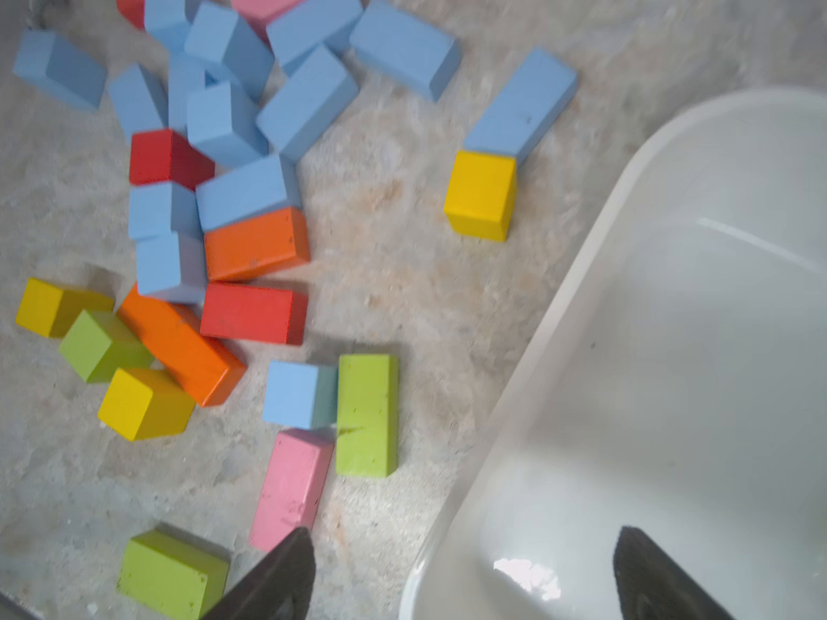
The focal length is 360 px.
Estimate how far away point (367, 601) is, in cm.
20.1
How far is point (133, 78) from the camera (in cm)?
24.9
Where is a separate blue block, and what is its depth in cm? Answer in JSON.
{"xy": [400, 45], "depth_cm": 21.3}
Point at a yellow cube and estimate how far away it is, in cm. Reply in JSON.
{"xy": [481, 187], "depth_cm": 18.0}
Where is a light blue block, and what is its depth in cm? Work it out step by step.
Position in the image: (538, 91)
Edges: (499, 93), (547, 130)
Size in the image = √((547 - 499)² + (130 - 93)²) = 61 px
True size ≈ 3.3 cm
Distance from the camera = focal length × true size / size in the image = 360 × 3.3 / 61 = 19.5 cm
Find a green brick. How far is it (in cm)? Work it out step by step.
Position in the image: (368, 374)
Edges: (337, 414), (398, 416)
Size in the image = √((398 - 337)² + (416 - 414)²) = 61 px
True size ≈ 3.3 cm
Distance from the camera = focal length × true size / size in the image = 360 × 3.3 / 61 = 19.5 cm
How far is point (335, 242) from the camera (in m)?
0.225
